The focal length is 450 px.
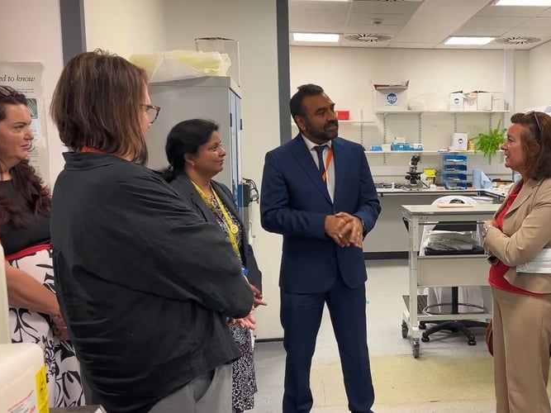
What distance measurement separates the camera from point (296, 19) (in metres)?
4.55

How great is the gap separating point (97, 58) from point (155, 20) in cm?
199

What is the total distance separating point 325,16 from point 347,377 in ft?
11.9

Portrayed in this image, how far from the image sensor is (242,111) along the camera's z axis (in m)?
3.00

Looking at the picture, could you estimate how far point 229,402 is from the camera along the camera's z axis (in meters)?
1.13

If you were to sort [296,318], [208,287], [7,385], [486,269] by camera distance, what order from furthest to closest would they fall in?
[486,269] → [296,318] → [208,287] → [7,385]

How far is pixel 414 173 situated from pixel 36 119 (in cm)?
458

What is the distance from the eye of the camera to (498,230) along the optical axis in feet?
5.82

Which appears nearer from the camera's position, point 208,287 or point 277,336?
point 208,287

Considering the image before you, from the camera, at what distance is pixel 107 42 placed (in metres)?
1.93

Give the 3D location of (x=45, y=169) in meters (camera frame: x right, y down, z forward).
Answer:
(-0.82, -0.13, 1.61)

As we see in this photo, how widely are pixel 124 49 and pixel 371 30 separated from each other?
3477 millimetres

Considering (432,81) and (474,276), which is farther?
(432,81)

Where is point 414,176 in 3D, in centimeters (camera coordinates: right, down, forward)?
(169, -37, 540)

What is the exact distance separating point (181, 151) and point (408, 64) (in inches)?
190

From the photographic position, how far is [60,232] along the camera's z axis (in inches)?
34.9

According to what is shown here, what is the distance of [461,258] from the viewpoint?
9.59 feet

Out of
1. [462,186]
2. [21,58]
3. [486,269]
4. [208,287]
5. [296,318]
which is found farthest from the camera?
[462,186]

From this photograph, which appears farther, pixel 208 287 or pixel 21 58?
pixel 21 58

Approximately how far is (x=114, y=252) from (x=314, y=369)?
217cm

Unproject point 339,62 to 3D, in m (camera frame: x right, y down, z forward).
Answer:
(0.82, -1.86, 5.74)

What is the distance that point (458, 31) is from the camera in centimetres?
499

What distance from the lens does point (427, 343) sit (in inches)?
122
